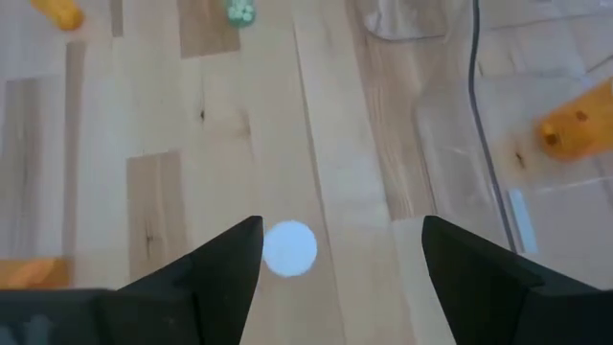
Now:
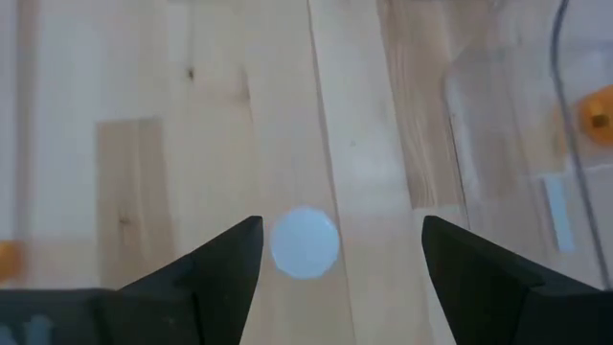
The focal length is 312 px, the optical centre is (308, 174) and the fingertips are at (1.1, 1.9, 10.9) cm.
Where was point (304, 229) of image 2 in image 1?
[290, 237]
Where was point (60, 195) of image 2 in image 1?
[99, 217]
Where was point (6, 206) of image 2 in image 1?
[57, 228]
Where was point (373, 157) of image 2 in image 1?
[355, 177]
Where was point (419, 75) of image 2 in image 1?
[392, 106]
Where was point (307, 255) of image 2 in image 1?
[298, 260]
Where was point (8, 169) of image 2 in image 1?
[59, 197]
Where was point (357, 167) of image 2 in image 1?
[343, 185]
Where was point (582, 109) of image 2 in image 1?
[538, 130]
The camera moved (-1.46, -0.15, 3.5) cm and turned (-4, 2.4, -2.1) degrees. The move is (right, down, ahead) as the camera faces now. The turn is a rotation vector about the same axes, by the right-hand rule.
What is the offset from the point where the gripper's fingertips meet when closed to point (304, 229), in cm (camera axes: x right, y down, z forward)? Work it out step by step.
In image 1: (290, 237)
Lens distortion: small
Without the rotation = (290, 237) rotated by (4, -2.4, 2.1) degrees = (275, 214)
Shift in x = 275 - 304 = -29 px
Pixels from centre = 275 - 308 = -33 px
Depth = (focal length × move right - pixels from centre × move ahead) / shift = (312 × (-1.46) - (-33) × 3.5) / (-29) = (-455.52 - (-115.5)) / (-29) = -340.02 / (-29) = 11.7 cm
Right of the camera = (x - centre x) × depth / focal length = (304 - 308) × 11.7 / 312 = -0.1 cm
Down from the camera = (y - centre y) × depth / focal length = (229 - 174) × 11.7 / 312 = 2.1 cm
Offset = (right, down, depth) - fingertips = (-0.1, 2.1, 11.7) - (1.1, 1.9, 10.9) = (-1.2, 0.2, 0.8) cm
Would the fingertips close on that exact spot? maybe
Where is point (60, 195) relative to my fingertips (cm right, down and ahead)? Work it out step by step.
In image 1: (99, 217)
Lens distortion: small
Without the rotation = (99, 217) rotated by (4, -2.4, 2.1) degrees = (80, 188)
Shift in x = 80 - 60 = 20 px
Pixels from centre = 80 - 308 = -228 px
Depth = (focal length × move right - pixels from centre × move ahead) / shift = (312 × (-1.46) - (-228) × 3.5) / 20 = (-455.52 - (-798)) / 20 = 342.48 / 20 = 17.1 cm
Right of the camera ≈ -13.8 cm
Down from the camera ≈ 1.2 cm
Offset = (right, down, depth) - fingertips = (-13.8, 1.2, 17.1) - (1.1, 1.9, 10.9) = (-14.9, -0.7, 6.2) cm
Would the fingertips close on that exact spot? no
